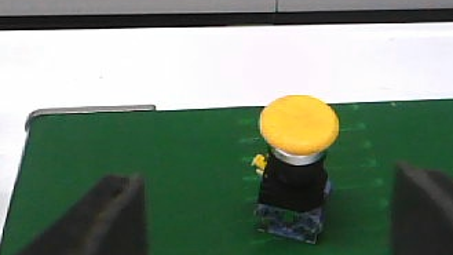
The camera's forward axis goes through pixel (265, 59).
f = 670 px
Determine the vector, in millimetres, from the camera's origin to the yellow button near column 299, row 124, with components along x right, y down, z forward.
(16, 31, 322)

